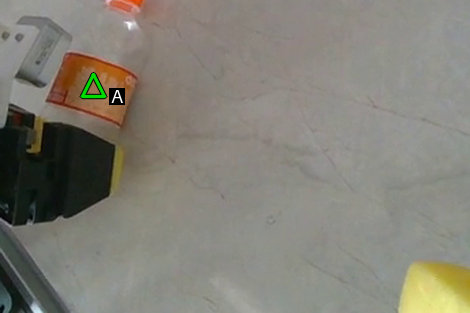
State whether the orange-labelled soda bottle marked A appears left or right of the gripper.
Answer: left
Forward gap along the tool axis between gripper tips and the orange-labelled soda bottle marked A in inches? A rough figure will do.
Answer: 11 inches
